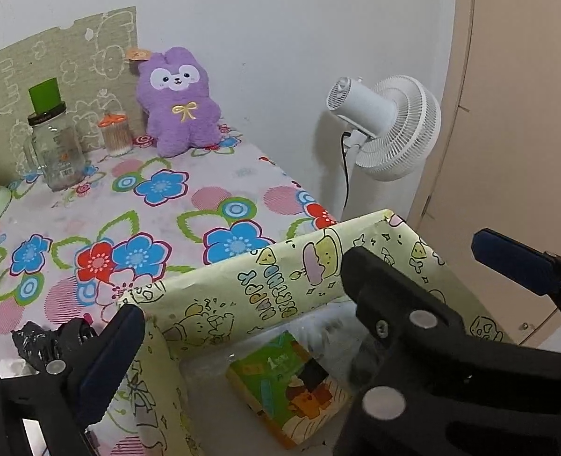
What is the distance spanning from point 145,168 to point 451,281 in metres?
0.450

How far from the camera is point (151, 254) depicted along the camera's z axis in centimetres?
29.4

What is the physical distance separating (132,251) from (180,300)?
17.8 cm

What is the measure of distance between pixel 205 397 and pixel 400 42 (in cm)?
101.0

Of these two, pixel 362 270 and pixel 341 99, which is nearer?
pixel 362 270

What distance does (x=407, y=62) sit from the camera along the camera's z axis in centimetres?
79.4

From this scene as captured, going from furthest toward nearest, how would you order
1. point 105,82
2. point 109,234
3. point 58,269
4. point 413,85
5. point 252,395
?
point 413,85 → point 105,82 → point 109,234 → point 58,269 → point 252,395

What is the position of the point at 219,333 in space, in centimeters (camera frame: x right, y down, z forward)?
(-4.1, 7.3, 18.6)

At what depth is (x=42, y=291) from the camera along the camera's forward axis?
236mm

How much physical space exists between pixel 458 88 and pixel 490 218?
1.658 feet

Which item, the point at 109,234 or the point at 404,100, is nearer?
the point at 109,234

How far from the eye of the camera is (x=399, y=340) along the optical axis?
0.055 m

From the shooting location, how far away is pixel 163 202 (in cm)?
36.4

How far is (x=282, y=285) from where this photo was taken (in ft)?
0.624

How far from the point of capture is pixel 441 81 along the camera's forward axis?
92.2 centimetres

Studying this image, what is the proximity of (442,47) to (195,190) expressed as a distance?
1084 millimetres

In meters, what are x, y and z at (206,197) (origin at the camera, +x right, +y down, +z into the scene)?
(-0.098, -0.041, 0.374)

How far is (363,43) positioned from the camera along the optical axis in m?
0.676

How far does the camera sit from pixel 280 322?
21.2cm

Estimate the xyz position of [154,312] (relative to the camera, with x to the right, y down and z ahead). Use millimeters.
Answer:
(-72, 49, 149)

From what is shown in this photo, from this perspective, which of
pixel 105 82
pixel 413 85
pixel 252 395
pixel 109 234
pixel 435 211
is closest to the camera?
pixel 252 395

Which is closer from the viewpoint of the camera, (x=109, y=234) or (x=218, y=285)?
(x=218, y=285)

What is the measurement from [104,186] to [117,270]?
194 mm
